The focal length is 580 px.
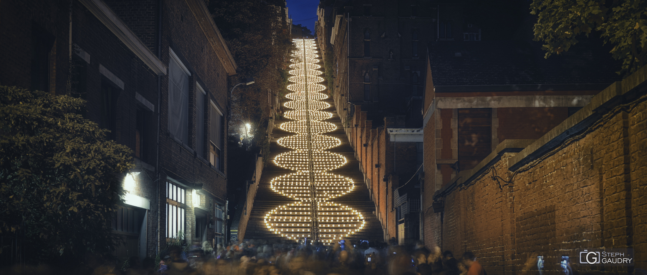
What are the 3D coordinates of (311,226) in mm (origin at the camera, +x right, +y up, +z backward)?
(-596, -4494, -29203)

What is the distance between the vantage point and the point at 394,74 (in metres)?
54.6

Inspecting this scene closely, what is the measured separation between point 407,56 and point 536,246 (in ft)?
148

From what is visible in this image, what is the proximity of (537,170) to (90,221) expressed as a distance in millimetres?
7458

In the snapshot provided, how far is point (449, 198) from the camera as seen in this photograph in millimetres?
18344

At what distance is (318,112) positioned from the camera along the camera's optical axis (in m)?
59.4

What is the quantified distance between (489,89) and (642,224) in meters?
15.4

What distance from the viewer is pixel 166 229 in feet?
60.7

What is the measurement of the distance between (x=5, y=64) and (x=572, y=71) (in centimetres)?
1914

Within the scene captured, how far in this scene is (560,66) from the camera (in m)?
22.1

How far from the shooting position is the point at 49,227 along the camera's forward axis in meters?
8.26

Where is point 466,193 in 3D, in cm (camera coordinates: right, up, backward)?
(388, -151, -1576)

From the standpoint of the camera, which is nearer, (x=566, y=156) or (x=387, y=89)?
(x=566, y=156)

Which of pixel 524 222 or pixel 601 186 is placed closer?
pixel 601 186

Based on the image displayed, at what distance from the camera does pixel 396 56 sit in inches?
2143

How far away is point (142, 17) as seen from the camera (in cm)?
1753

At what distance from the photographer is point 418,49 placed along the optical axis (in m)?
54.1

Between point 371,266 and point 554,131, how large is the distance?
459 cm

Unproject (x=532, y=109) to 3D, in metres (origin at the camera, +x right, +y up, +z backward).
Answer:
(7.71, 1.04, -21.39)

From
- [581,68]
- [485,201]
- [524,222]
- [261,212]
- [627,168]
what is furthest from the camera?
[261,212]

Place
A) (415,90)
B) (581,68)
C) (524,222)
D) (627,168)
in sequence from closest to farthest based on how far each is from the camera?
(627,168) < (524,222) < (581,68) < (415,90)

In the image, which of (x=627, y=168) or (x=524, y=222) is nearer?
(x=627, y=168)

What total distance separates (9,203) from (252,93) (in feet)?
98.2
